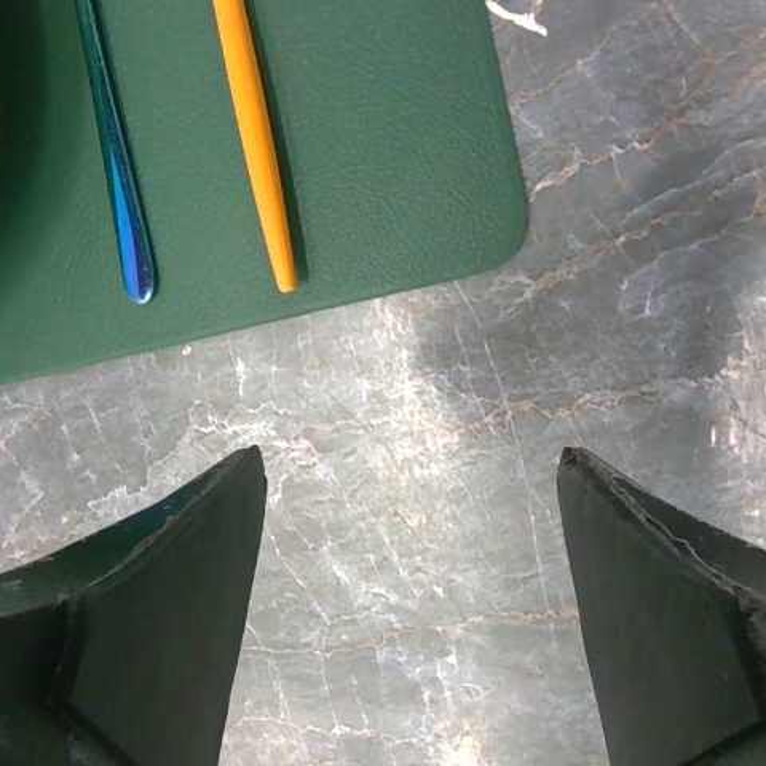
Determine which is closer to the fingertips between the iridescent spoon and the placemat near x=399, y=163. Reply in plain English.
Considering the iridescent spoon and the placemat, the one nearest the gripper tips turns out to be the placemat.
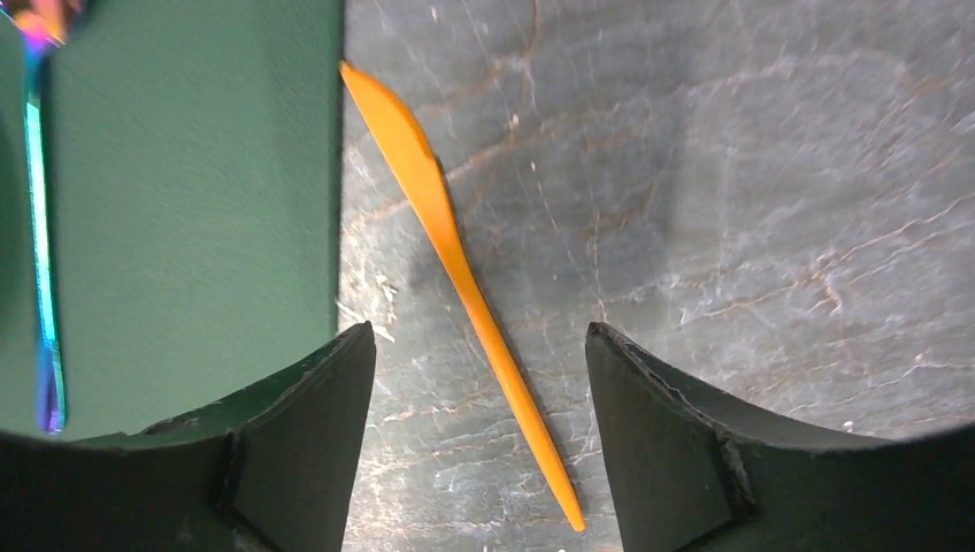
Determine which is closer to the fingertips between the slim orange serrated knife and the iridescent spoon near x=45, y=37. Reply in plain English.
Considering the slim orange serrated knife and the iridescent spoon near x=45, y=37, the one nearest the gripper tips turns out to be the slim orange serrated knife.
